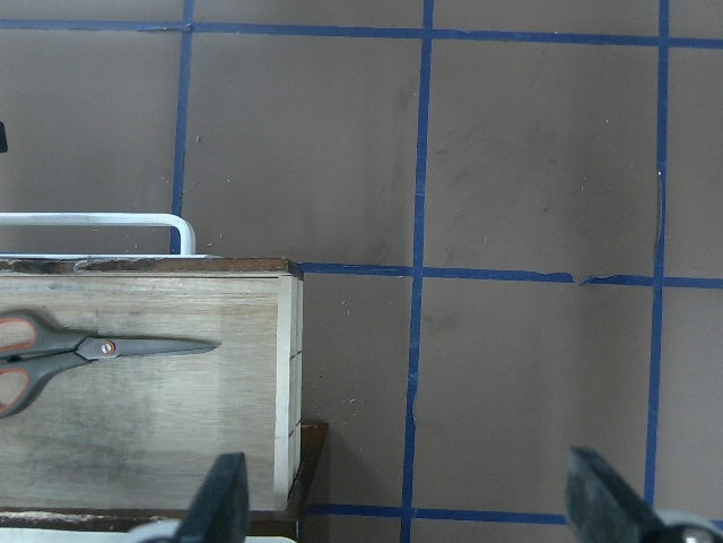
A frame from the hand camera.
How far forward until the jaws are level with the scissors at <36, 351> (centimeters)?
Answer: ~22.8 centimeters
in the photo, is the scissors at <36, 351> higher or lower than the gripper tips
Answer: Higher
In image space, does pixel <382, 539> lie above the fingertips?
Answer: No
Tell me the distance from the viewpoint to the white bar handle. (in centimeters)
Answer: ~37.5 centimeters
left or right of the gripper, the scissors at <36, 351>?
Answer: Left
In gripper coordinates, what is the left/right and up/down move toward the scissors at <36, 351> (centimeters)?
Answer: Left: 25.9 centimeters and down: 2.5 centimeters
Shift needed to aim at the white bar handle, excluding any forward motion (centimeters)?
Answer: Left: 26.0 centimeters and up: 7.3 centimeters
